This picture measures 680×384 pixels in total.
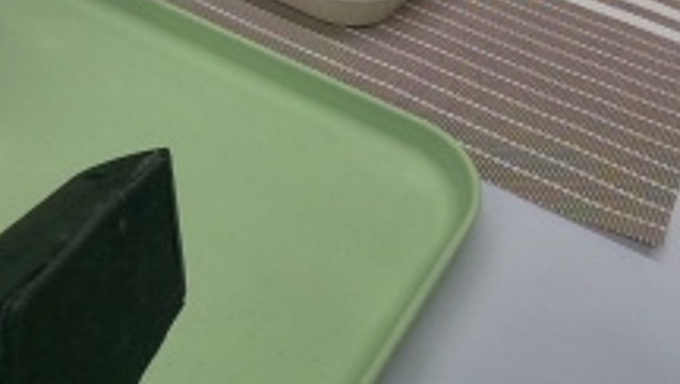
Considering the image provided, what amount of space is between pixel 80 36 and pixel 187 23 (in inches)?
1.63

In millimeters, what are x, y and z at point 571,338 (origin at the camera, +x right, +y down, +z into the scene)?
(68, 43, 198)

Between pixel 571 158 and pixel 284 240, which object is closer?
pixel 284 240

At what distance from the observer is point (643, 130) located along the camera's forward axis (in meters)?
0.270

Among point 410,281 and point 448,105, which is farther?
point 448,105

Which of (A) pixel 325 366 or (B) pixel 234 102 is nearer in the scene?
(A) pixel 325 366

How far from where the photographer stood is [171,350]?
0.607 ft

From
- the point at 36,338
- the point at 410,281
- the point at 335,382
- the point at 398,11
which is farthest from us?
the point at 398,11

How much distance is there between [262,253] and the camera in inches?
8.24

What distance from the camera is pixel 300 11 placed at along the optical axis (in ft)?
1.002

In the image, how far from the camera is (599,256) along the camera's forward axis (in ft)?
0.726

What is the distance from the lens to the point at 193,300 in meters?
0.196

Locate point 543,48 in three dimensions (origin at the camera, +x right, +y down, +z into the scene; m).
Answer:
(0.095, -0.066, 0.305)

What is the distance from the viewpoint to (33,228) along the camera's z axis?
7.7cm

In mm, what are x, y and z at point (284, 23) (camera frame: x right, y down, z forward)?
(-23, -74, 300)

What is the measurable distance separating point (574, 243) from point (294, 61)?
0.434 feet

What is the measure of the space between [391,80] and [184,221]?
107mm

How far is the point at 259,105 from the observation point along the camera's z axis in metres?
0.257

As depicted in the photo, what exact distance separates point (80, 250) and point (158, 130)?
0.571 ft

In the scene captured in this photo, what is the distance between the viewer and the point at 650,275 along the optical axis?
21.7 centimetres

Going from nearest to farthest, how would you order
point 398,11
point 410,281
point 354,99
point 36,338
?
point 36,338 < point 410,281 < point 354,99 < point 398,11

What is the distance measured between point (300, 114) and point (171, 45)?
6.4cm

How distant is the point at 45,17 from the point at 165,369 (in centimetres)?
17.0
